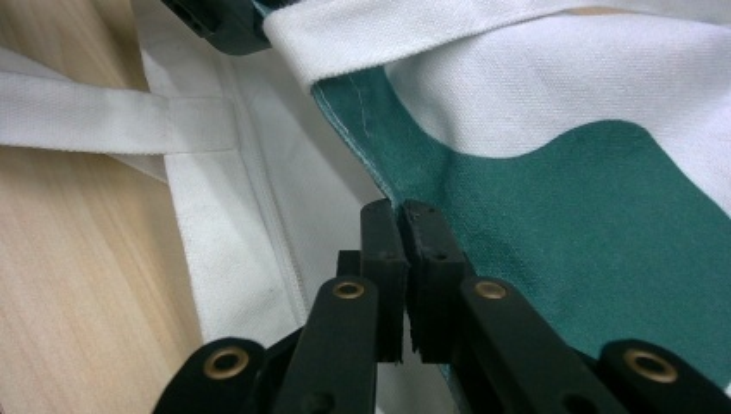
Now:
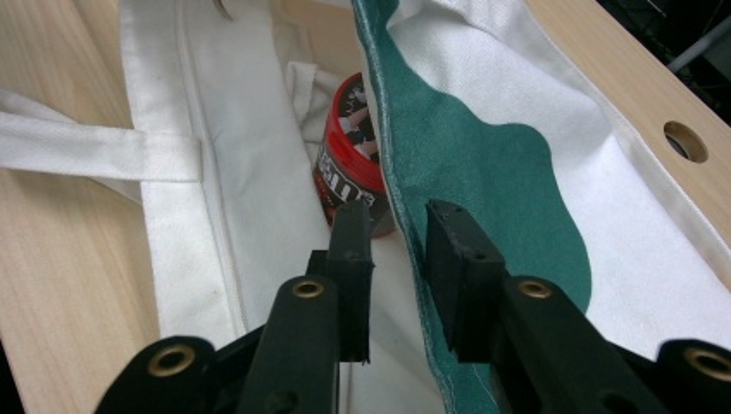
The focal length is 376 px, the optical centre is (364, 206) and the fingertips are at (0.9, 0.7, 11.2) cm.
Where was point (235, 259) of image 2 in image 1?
[292, 245]
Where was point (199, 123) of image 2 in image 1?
[229, 83]
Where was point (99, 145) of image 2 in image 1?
[109, 111]
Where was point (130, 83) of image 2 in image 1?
[144, 45]
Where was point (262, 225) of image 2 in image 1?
[321, 197]
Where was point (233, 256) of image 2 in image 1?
[290, 241]
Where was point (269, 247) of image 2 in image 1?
[332, 228]
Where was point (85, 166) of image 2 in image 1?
[92, 138]
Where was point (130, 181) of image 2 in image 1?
[150, 156]
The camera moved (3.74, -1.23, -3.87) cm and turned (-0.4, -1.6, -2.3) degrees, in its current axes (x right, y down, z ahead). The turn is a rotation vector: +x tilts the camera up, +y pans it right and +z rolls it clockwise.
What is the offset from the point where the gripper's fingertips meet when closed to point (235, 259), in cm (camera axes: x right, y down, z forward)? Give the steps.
Same point in image 1: (292, 245)
Lens distortion: small
With the camera's turn undone = (292, 245) rotated by (0.4, 1.6, 2.3) degrees = (301, 239)
Parallax in x = 301 - 235 = 66 px
Pixels from centre = 301 - 364 = -63 px
Depth = (focal length * move right - pixels from centre * move ahead) / parallax = (376 * 3.74 - (-63) * (-3.87)) / 66 = (1406.24 - 243.81) / 66 = 1162.43 / 66 = 17.6 cm
Right of the camera = (x - centre x) * depth / focal length = (235 - 364) * 17.6 / 376 = -6.0 cm
Down from the camera = (y - centre y) * depth / focal length = (259 - 206) * 17.6 / 376 = 2.5 cm
From the fingertips = (right, down, depth) - fingertips = (-6.0, 2.5, 17.6) - (0.9, 0.7, 11.2) = (-6.9, 1.8, 6.4) cm
Between the fingers? no
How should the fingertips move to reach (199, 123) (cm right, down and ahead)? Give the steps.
Same point in image 1: (229, 83)
Lens distortion: small
With the camera's turn undone = (229, 83) rotated by (0.4, 1.6, 2.3) degrees = (245, 76)
Parallax in y = 76 - 123 = -47 px
Pixels from centre = 76 - 206 = -130 px
Depth = (focal length * move down - pixels from centre * move ahead) / parallax = (376 * (-1.23) - (-130) * (-3.87)) / (-47) = (-462.48 - 503.1) / (-47) = -965.58 / (-47) = 20.5 cm
Right of the camera = (x - centre x) * depth / focal length = (199 - 364) * 20.5 / 376 = -9.0 cm
Down from the camera = (y - centre y) * depth / focal length = (123 - 206) * 20.5 / 376 = -4.5 cm
From the fingertips = (right, down, depth) - fingertips = (-9.0, -4.5, 20.5) - (0.9, 0.7, 11.2) = (-9.9, -5.2, 9.3) cm
Between the fingers? no
